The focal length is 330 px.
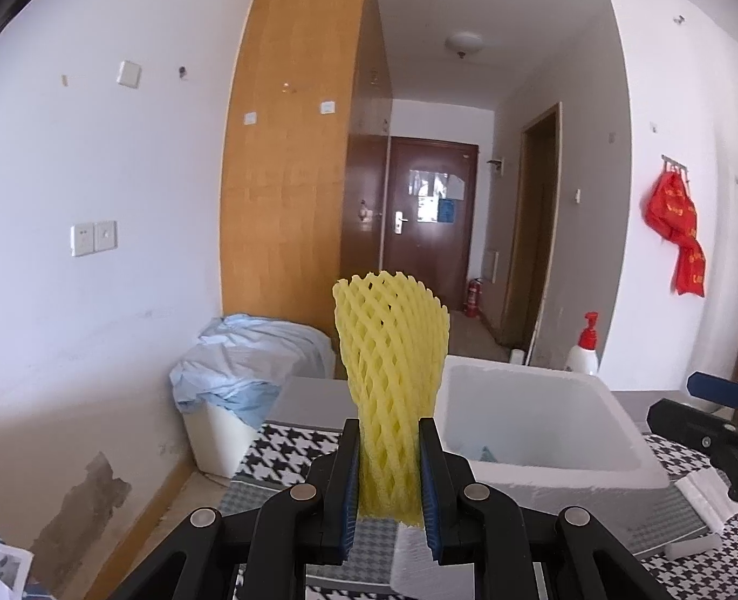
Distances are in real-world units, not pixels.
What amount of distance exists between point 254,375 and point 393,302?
1056 millimetres

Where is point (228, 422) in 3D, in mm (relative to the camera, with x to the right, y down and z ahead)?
(-519, 430, 1075)

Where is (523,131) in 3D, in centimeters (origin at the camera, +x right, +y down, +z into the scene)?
(132.5, -154.9, 247.2)

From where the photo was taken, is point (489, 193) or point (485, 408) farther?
point (489, 193)

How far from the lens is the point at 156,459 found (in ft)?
3.17

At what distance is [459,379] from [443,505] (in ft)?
0.81

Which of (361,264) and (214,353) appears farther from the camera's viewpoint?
(361,264)

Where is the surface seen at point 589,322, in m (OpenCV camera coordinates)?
(0.310, 0.023, 0.394)

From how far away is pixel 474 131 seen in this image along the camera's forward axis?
3.47 metres

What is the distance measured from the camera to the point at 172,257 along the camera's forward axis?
1110mm

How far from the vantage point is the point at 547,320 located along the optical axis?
77.52 inches

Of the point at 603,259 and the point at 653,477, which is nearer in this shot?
the point at 653,477

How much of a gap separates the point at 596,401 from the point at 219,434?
1.24m

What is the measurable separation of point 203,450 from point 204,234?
91.7 centimetres

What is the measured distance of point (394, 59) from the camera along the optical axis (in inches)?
95.94

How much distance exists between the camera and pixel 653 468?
137 millimetres

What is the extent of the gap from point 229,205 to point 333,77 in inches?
29.48

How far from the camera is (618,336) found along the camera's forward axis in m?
1.25

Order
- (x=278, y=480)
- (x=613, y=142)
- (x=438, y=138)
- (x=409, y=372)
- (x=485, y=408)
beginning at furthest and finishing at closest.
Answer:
(x=438, y=138) > (x=613, y=142) > (x=278, y=480) > (x=485, y=408) > (x=409, y=372)

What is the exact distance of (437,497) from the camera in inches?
2.69

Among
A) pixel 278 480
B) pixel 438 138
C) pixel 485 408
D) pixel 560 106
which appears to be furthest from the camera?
pixel 438 138

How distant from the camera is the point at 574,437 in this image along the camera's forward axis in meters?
0.26

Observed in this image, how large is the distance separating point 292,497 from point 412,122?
4.12 meters
